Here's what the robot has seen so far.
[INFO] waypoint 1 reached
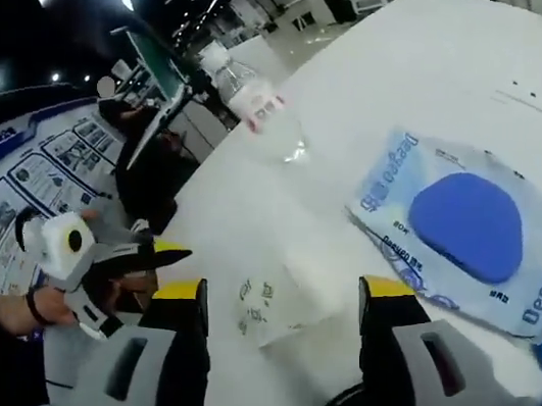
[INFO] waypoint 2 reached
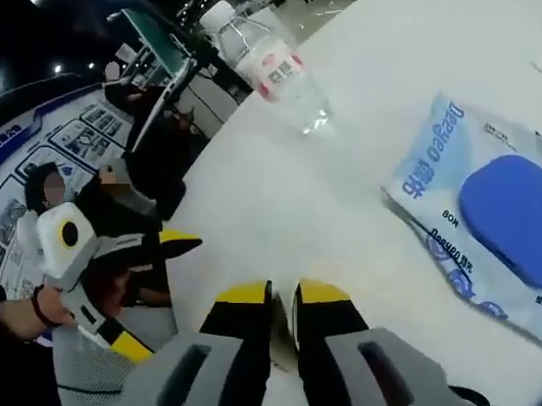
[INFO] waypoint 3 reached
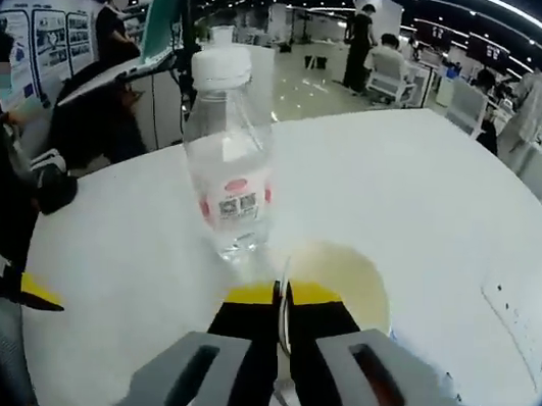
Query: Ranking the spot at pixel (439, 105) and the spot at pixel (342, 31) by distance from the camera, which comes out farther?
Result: The spot at pixel (342, 31).
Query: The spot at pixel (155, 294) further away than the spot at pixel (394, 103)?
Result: No.
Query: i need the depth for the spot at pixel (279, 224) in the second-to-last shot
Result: 22.0 cm.
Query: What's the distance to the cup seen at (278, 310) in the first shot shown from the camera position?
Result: 13.4 cm.
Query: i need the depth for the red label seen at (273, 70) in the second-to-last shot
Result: 17.0 cm.
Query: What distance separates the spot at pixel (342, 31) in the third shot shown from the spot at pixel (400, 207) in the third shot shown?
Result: 496.4 cm.
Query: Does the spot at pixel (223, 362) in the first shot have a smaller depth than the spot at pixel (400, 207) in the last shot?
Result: Yes.
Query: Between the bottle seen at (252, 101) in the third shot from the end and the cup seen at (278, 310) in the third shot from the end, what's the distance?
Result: 20.4 cm.
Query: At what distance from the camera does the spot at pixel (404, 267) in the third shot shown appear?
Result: 19.3 cm.
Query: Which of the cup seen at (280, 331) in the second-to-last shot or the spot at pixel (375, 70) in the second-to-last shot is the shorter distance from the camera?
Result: The cup seen at (280, 331) in the second-to-last shot.
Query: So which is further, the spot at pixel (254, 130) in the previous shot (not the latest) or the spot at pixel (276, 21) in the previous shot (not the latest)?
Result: The spot at pixel (276, 21) in the previous shot (not the latest).
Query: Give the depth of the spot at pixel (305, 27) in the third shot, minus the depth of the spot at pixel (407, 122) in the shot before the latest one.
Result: 361.6 cm.
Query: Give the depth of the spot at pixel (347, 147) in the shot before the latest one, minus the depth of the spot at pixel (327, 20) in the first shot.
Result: -255.1 cm.
